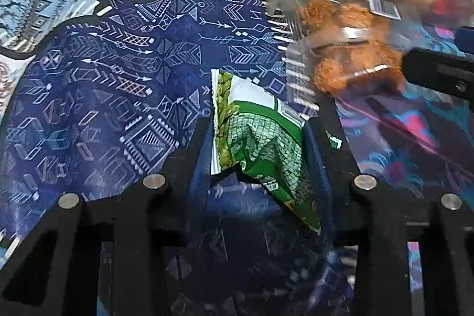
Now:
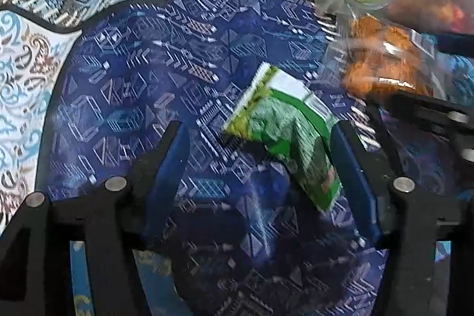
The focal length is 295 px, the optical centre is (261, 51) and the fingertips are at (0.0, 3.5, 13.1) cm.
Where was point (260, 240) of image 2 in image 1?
[190, 263]
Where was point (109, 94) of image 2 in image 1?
[50, 115]
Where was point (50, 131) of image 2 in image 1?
[0, 151]
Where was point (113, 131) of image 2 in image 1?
[53, 150]
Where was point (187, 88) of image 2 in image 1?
[112, 104]
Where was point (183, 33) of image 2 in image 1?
[116, 48]
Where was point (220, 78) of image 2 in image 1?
[153, 91]
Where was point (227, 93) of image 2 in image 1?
[159, 107]
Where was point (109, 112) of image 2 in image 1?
[50, 131]
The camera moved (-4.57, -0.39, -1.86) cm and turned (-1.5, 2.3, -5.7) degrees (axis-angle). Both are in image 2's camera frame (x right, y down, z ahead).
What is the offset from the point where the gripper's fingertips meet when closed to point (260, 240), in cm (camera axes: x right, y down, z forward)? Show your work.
In image 1: (190, 263)
Lens distortion: too large to triangulate
Estimated depth ≈ 12.2 cm
Right of the camera ≈ 0.0 cm
Down from the camera ≈ 9.2 cm
From the fingertips = (right, down, depth) - fingertips = (0.0, 9.2, 12.2) - (0.0, 3.5, 13.1) = (0.0, 5.7, -0.9) cm
Between the fingers? no
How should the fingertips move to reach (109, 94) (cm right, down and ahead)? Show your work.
In image 1: (50, 115)
Lens distortion: too large to triangulate
Estimated depth ≈ 15.3 cm
Right of the camera ≈ -8.8 cm
Down from the camera ≈ 2.5 cm
From the fingertips = (right, down, depth) - fingertips = (-8.8, 2.5, 15.3) - (0.0, 3.5, 13.1) = (-8.8, -1.0, 2.2) cm
Between the fingers? no
